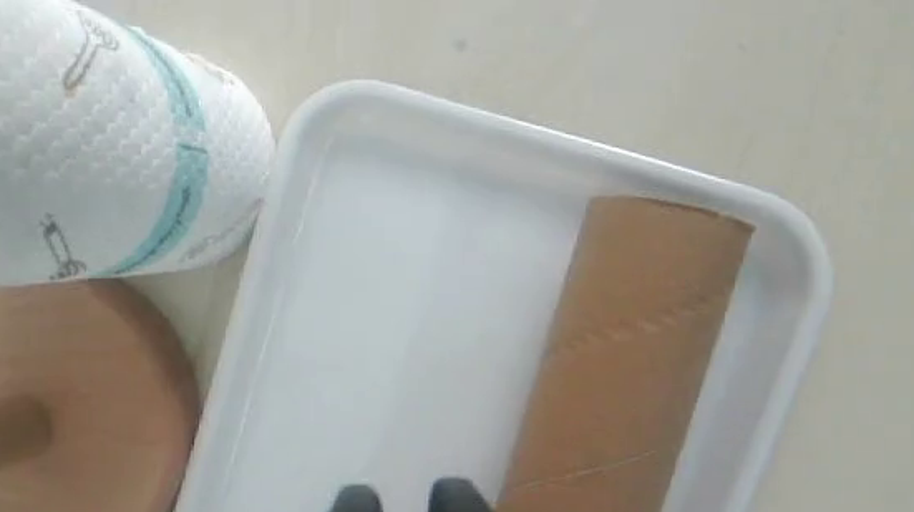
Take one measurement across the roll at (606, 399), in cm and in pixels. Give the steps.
Actual size ≈ 4.5 cm
Endpoints: (538, 377), (687, 426)
Size in pixels = √((687 − 538)² + (426 − 377)²) = 157 px
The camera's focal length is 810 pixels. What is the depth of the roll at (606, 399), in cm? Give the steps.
Depth = focal length × actual size ÷ size in pixels = 810 × 4.5 ÷ 157 = 23.2 cm
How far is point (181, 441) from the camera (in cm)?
31.1
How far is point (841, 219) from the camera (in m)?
0.27
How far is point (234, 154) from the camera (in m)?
0.27
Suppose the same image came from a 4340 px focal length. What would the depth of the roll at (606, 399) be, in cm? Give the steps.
Depth = focal length × actual size ÷ size in pixels = 4340 × 4.5 ÷ 157 = 124.4 cm
